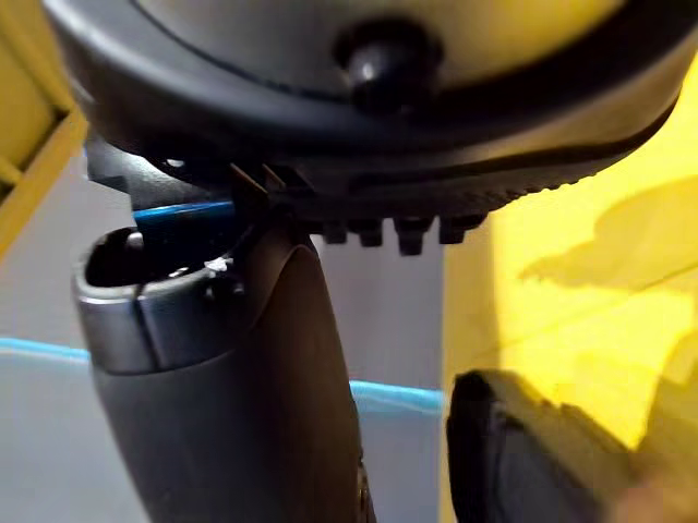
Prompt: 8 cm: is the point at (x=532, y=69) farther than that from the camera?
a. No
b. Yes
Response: a

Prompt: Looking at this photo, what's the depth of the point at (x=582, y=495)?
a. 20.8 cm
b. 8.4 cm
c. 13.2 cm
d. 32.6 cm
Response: b

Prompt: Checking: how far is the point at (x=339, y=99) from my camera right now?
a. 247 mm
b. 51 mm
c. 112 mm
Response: b

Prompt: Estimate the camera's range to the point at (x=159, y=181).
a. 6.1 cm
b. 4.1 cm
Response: a

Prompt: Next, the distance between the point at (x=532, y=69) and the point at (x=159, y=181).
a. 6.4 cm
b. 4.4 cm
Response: a

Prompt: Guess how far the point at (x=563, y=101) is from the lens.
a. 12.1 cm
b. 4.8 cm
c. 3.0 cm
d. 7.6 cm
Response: b

